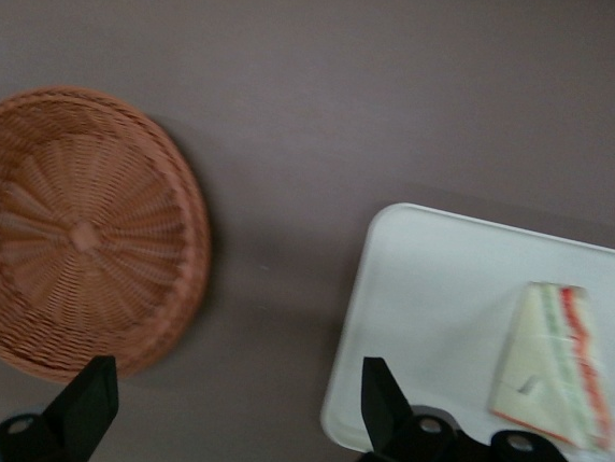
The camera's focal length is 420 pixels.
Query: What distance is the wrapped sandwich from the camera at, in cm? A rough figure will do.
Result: approx. 41cm
